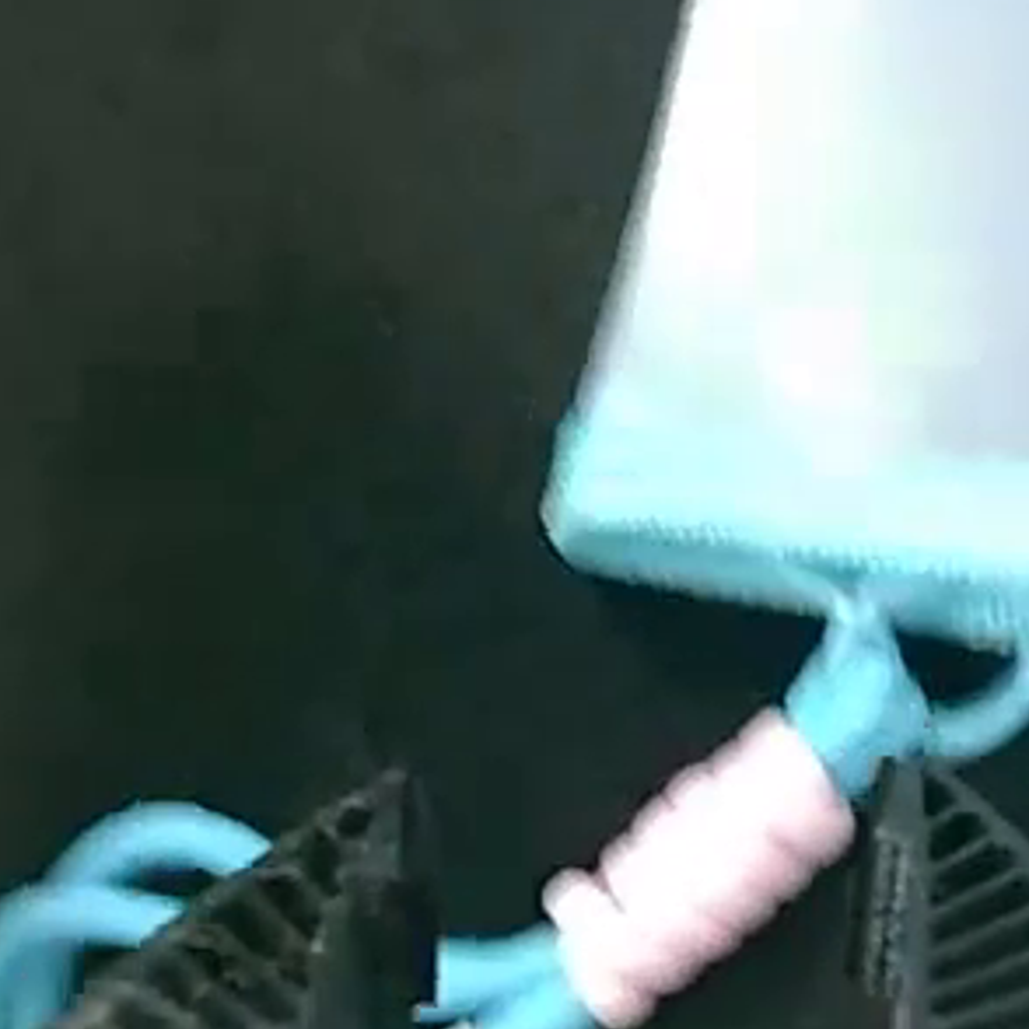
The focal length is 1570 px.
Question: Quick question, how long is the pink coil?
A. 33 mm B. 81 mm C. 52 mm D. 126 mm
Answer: A

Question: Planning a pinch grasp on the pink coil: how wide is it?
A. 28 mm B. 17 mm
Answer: B

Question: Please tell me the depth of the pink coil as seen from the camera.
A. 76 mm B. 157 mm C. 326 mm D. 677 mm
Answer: B

